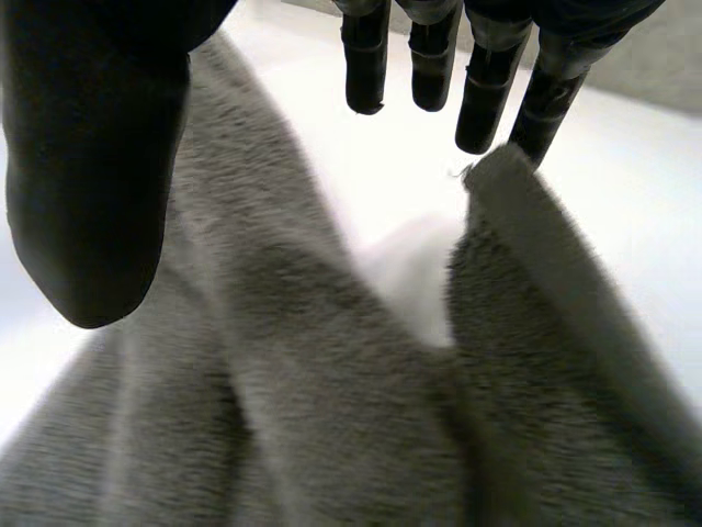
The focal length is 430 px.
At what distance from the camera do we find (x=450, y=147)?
0.409m

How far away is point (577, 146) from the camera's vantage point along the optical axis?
0.429 meters

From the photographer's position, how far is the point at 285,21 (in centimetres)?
72.1

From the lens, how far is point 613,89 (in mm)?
559

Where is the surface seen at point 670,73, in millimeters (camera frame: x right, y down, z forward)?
(388, -224, 514)

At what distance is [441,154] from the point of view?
400mm

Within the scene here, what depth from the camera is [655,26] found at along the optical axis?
0.504 meters

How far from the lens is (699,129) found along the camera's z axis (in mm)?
476

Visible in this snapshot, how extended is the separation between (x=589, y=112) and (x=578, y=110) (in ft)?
0.041

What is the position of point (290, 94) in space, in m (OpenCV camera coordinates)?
(-0.064, -0.184, 0.482)

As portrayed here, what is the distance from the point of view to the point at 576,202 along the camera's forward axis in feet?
1.167

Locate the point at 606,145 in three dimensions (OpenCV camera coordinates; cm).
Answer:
(26.2, -11.6, 43.4)

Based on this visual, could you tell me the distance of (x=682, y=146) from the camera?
1.444 feet
